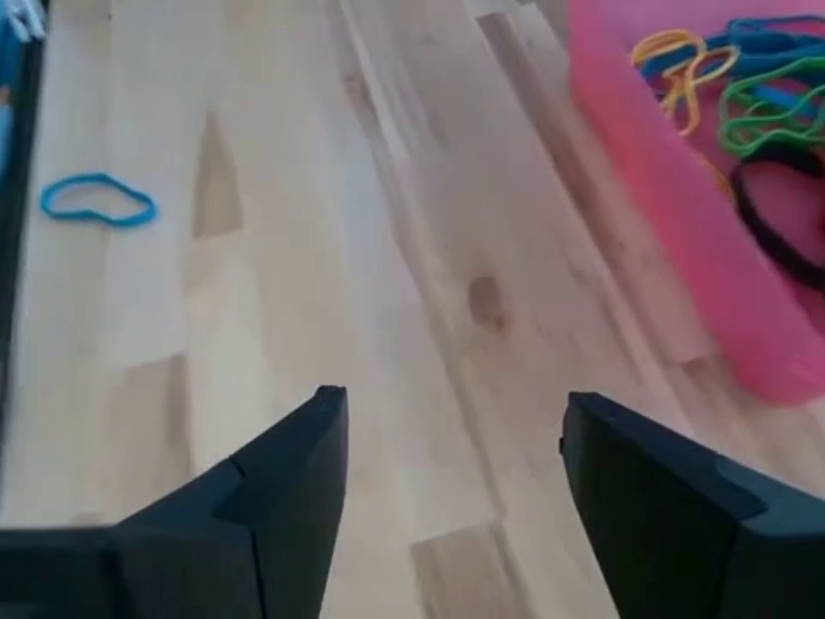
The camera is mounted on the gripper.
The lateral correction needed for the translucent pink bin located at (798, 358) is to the right.
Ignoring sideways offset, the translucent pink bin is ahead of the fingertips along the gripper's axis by 0.085 m.
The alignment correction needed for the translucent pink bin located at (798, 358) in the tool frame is 0.129 m right and 0.030 m down.
